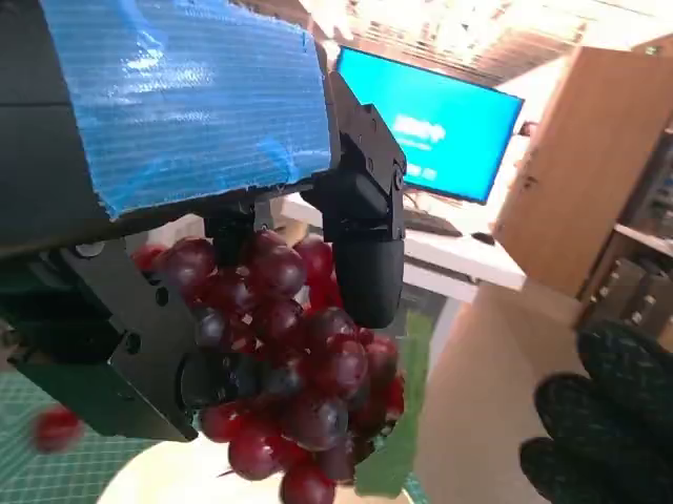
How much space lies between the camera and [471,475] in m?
1.33

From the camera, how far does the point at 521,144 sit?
3492 millimetres

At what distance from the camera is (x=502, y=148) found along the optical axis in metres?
1.25

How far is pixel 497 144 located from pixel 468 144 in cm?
8.8

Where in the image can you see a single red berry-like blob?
(56,428)

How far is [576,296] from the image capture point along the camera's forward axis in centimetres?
305.8

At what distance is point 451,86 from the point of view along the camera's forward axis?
1202mm

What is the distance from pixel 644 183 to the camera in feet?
9.14

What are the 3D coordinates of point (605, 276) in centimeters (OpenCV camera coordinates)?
(164.4, 13.4, 248.7)

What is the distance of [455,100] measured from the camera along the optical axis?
3.979ft

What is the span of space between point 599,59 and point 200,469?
388.7 centimetres

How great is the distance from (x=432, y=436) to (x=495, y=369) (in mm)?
701

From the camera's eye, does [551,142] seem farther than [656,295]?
Yes

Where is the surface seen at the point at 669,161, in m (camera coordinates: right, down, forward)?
(2.205, -0.618, 2.693)

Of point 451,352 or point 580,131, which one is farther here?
point 580,131

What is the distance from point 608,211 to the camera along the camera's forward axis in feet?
9.58

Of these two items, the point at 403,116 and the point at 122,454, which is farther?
the point at 403,116

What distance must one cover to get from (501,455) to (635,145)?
2.53 meters
